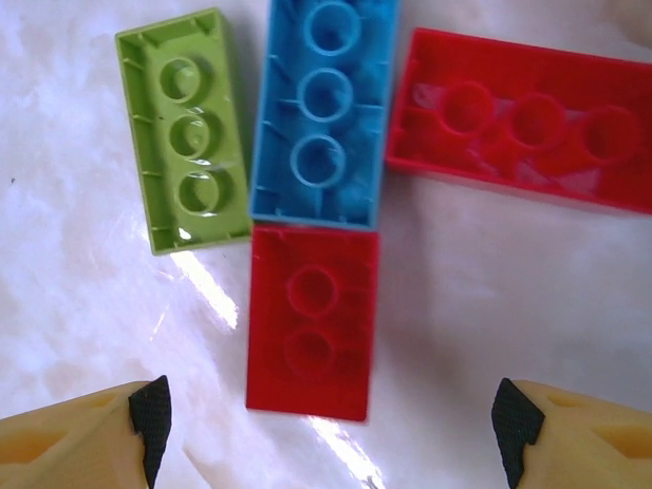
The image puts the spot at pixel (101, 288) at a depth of 5.4 inches.
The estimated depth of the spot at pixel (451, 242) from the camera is 4.7 inches.
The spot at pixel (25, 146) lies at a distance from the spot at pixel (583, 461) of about 6.8 inches.
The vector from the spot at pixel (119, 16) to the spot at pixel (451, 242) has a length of 4.9 inches.
